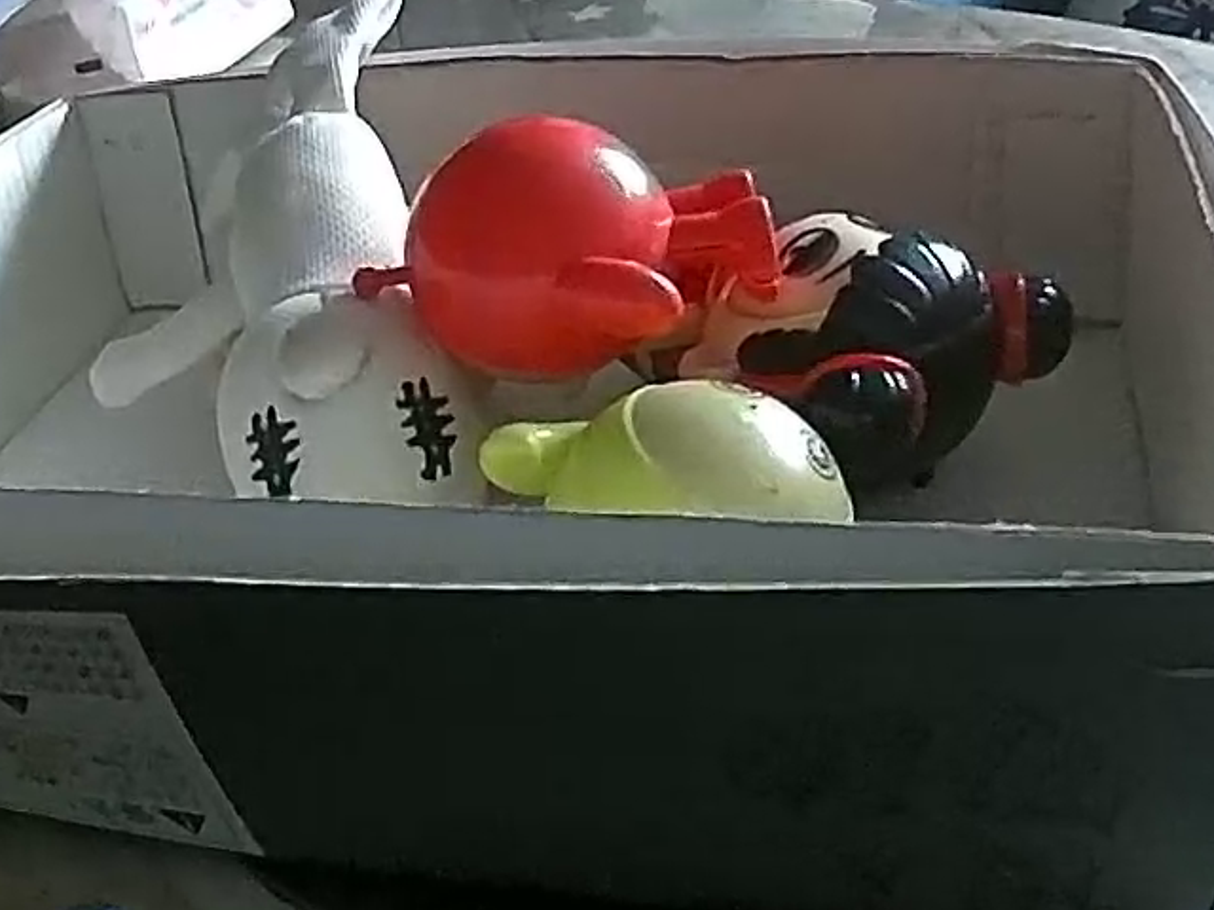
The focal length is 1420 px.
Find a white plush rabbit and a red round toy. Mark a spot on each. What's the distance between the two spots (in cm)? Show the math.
White plush rabbit: pixel (332, 399), depth ≈ 24.5 cm
Red round toy: pixel (543, 260), depth ≈ 23.8 cm
Gap across the image ≈ 4.4 cm
Depth gap = 24.5 − 23.8 = 0.7 cm
Distance = √(gap across the image² + depth gap²) = √(4.4² + 0.7²) = 4.5 cm
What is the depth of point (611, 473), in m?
0.213
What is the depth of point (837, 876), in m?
0.191
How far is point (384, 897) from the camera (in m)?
0.217
